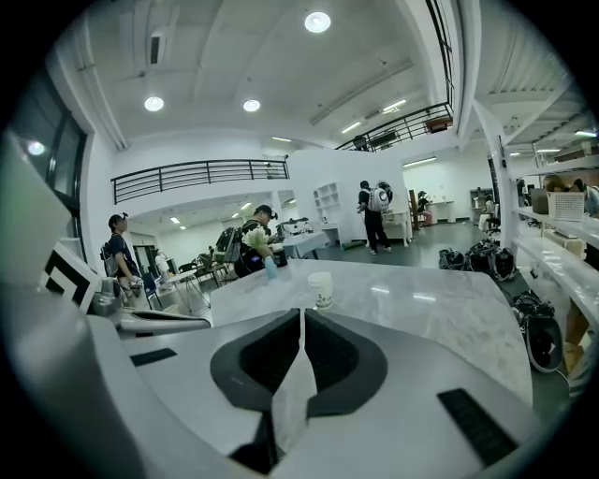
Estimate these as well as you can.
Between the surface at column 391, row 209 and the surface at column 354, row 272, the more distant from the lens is the surface at column 391, row 209.
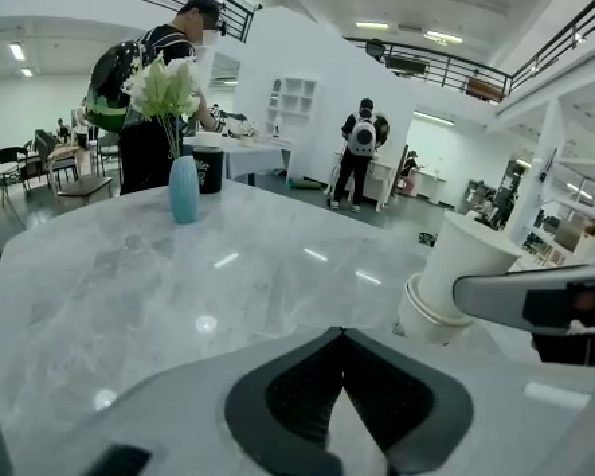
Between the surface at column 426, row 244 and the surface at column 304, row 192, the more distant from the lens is the surface at column 304, row 192.
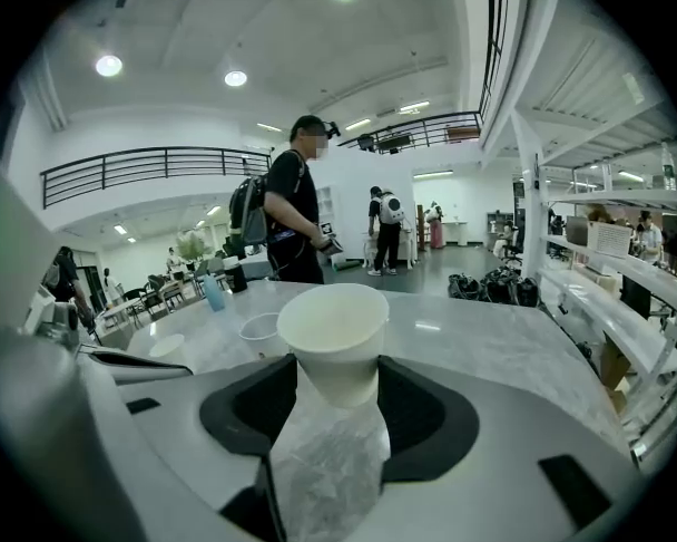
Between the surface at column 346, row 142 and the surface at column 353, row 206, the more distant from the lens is the surface at column 346, row 142.
